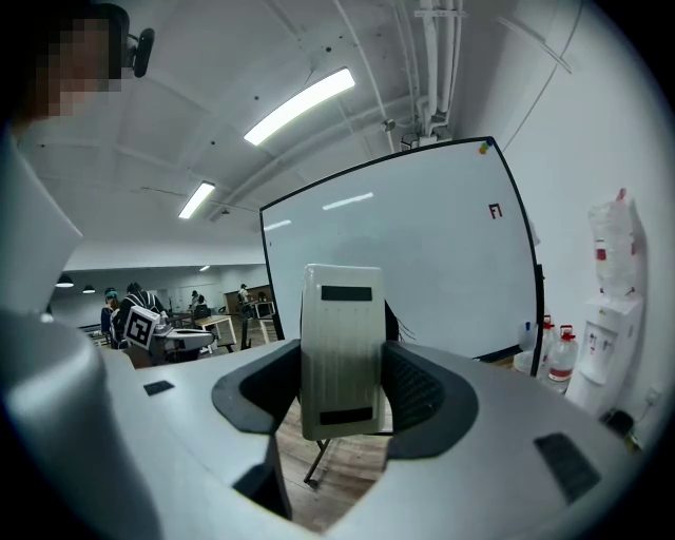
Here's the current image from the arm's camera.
**Question:** Estimate, in the real 3D scene, the distance from the eraser seen at x=340, y=348 to the spot at pixel x=301, y=203.
A) 75.8 centimeters
B) 41.4 centimeters
**Answer:** A) 75.8 centimeters

**Question:** What is the distance between the spot at pixel x=424, y=212 and the spot at pixel x=436, y=175, measured point to point?
A) 16.8 centimeters
B) 9.7 centimeters
C) 5.6 centimeters
**Answer:** A) 16.8 centimeters

**Question:** Is the spot at pixel x=363, y=156 more in the foreground than the eraser seen at x=340, y=348?
A) No
B) Yes
**Answer:** A) No

**Question:** Find the difference in distance from the camera, the spot at pixel x=209, y=315 versus the spot at pixel x=436, y=175.
A) 342.9 centimeters
B) 961.8 centimeters
C) 204.8 centimeters
D) 574.3 centimeters
**Answer:** A) 342.9 centimeters

**Question:** What distance is the spot at pixel x=301, y=203 from the camera at?
A) 46.4 centimeters
B) 29.3 centimeters
C) 116.5 centimeters
D) 73.5 centimeters
**Answer:** D) 73.5 centimeters

**Question:** If you measured from the camera, would the spot at pixel x=424, y=212 or the spot at pixel x=331, y=262 be closer?
A) the spot at pixel x=424, y=212
B) the spot at pixel x=331, y=262
**Answer:** A) the spot at pixel x=424, y=212

